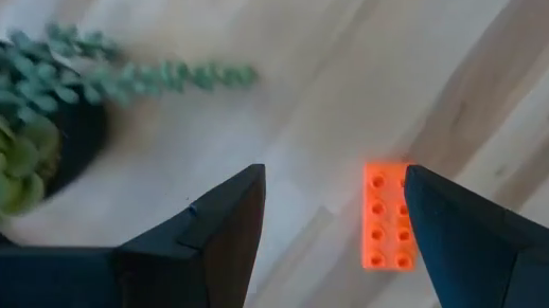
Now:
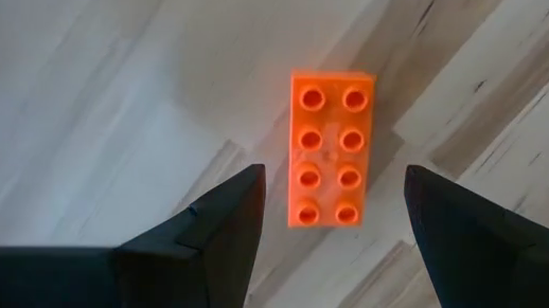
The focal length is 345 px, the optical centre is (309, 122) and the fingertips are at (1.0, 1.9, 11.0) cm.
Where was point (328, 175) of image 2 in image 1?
[390, 233]
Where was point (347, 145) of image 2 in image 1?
[402, 213]
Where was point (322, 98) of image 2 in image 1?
[384, 182]
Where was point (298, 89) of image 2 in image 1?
[369, 174]
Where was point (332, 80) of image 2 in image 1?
[391, 170]
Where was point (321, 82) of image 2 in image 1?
[384, 170]
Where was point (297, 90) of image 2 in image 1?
[368, 175]
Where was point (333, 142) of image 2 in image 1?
[393, 211]
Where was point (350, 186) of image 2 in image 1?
[405, 241]
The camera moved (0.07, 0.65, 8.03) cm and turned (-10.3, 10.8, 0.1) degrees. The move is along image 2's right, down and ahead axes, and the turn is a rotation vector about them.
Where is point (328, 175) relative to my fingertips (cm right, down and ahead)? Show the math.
Match in image 1: (390, 233)
Lens distortion: small
Corrected for the turn = (390, 233) rotated by (10.3, -10.8, -0.1) degrees = (322, 166)
Disparity in y = 166 - 175 = -9 px, too small to triangulate
Estimated depth ≈ 13.8 cm
Right of the camera = (x - centre x) × depth / focal length = (328 - 309) × 13.8 / 345 = 0.8 cm
Down from the camera = (y - centre y) × depth / focal length = (175 - 122) × 13.8 / 345 = 2.1 cm
From the fingertips = (right, down, depth) - fingertips = (0.8, 2.1, 13.8) - (1.0, 1.9, 11.0) = (-0.2, 0.2, 2.8) cm
Between the fingers? no
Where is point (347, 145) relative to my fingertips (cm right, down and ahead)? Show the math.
Match in image 1: (402, 213)
Lens distortion: small, but there's too little parallax to triangulate reliably
Estimated depth ≈ 13.3 cm
Right of the camera = (x - centre x) × depth / focal length = (347 - 309) × 13.3 / 345 = 1.5 cm
Down from the camera = (y - centre y) × depth / focal length = (145 - 122) × 13.3 / 345 = 0.9 cm
From the fingertips = (right, down, depth) - fingertips = (1.5, 0.9, 13.3) - (1.0, 1.9, 11.0) = (0.5, -1.0, 2.3) cm
Between the fingers? no
